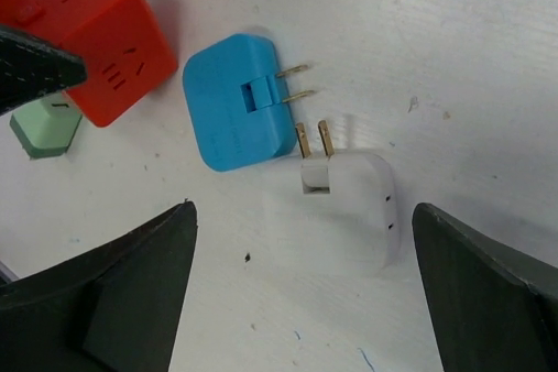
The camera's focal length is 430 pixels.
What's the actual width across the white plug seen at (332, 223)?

6.4cm

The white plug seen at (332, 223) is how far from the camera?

20.2cm

